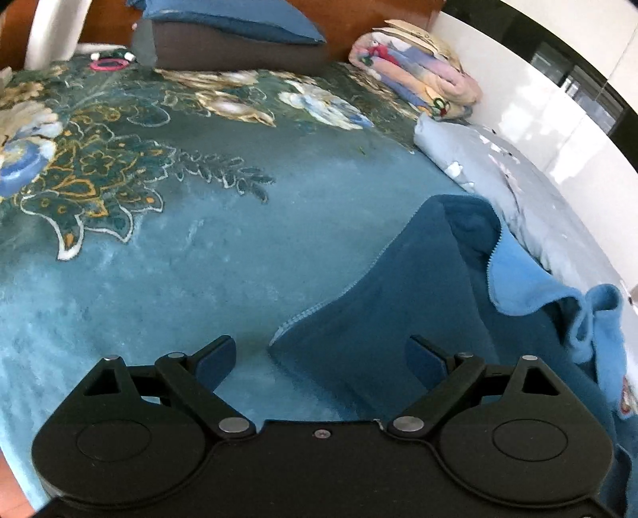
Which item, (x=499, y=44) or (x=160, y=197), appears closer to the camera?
(x=160, y=197)

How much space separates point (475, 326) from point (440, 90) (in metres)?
0.899

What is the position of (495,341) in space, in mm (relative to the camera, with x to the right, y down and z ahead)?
(153, 67, 228)

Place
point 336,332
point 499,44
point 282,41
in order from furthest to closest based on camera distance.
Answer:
point 499,44
point 282,41
point 336,332

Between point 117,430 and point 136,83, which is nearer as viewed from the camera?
point 117,430

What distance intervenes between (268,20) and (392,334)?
1.866ft

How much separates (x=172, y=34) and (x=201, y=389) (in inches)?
20.20

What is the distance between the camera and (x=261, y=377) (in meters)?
0.149

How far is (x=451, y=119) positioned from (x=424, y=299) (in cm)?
100.2

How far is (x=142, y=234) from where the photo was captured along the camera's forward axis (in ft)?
0.556

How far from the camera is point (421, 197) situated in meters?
0.391

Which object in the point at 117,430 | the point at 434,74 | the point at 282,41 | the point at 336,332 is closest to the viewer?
the point at 117,430

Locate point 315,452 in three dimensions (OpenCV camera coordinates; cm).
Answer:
(-0.2, 3.8, 5.2)

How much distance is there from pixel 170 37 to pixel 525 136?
1.750 metres

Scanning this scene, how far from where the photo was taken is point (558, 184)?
1.277 metres

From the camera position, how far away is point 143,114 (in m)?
0.264

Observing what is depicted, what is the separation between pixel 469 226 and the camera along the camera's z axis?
11.96 inches

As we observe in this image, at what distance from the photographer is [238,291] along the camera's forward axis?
0.178 m

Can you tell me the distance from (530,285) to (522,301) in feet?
0.071

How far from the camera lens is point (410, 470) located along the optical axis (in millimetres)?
46

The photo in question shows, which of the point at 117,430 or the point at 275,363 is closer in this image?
the point at 117,430

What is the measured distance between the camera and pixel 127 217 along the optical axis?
172mm

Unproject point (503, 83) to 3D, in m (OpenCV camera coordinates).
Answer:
(1.035, -1.053, 1.236)
